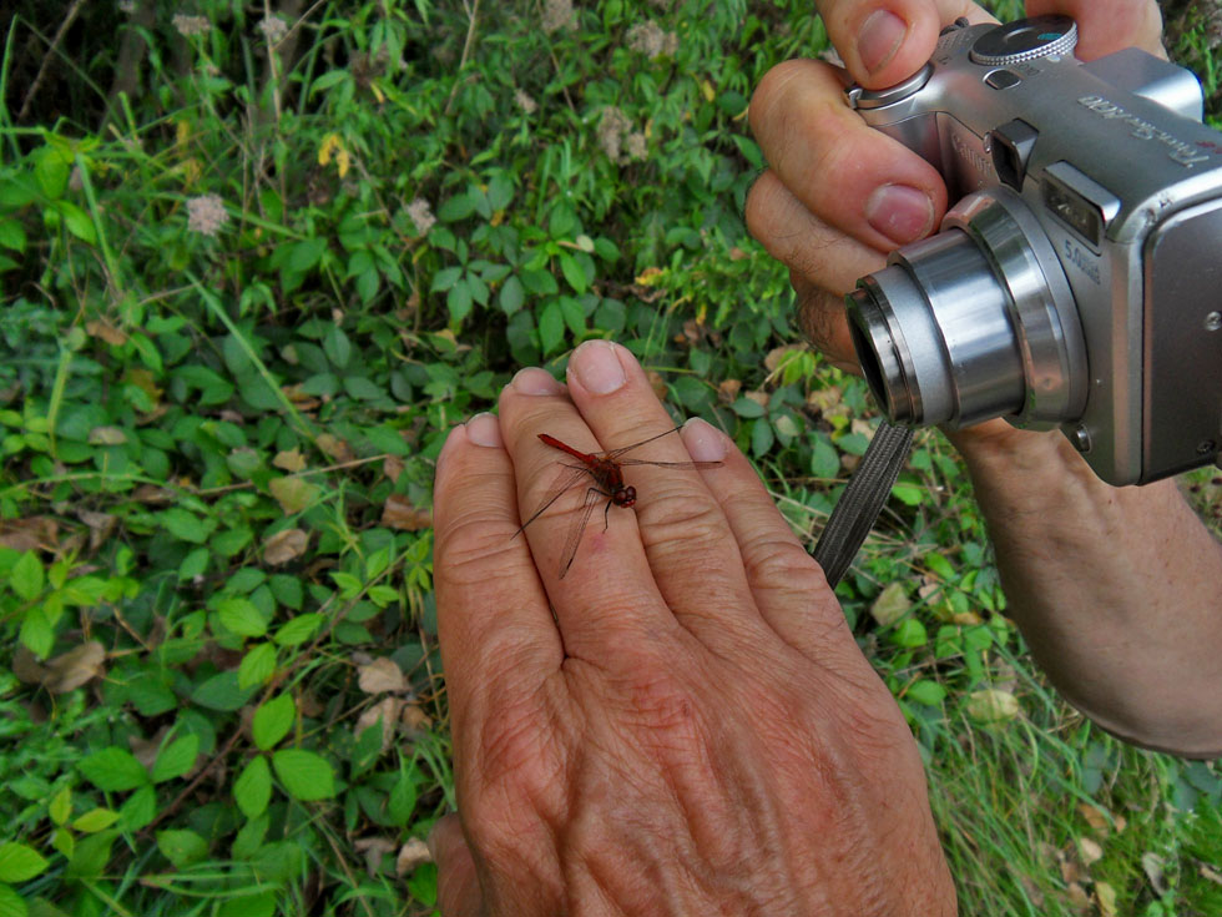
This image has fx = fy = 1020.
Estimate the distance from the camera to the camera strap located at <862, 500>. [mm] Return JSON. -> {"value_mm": 271}
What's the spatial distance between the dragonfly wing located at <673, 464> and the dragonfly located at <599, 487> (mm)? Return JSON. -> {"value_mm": 21}
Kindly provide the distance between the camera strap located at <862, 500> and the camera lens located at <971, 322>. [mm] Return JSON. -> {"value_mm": 84}
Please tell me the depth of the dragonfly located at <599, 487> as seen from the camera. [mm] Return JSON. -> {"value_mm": 242}
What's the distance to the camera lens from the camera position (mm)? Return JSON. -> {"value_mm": 195}
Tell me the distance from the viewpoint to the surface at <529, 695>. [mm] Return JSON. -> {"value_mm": 213}
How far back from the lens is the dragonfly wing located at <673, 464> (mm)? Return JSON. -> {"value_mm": 251}
